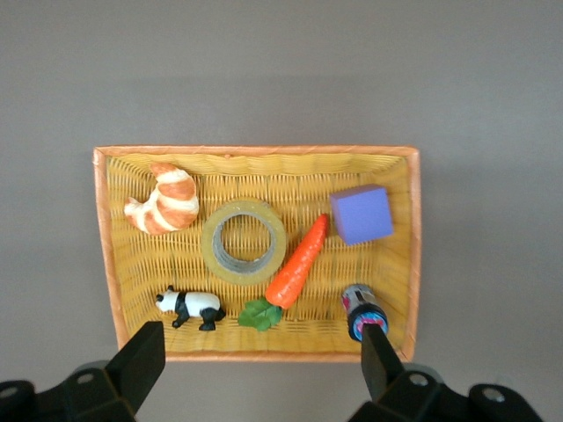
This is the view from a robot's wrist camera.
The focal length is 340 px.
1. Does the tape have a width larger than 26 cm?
No
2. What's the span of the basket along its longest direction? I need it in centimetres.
39.5
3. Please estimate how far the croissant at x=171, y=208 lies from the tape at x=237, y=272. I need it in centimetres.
11.7
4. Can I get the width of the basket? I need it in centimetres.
27.6
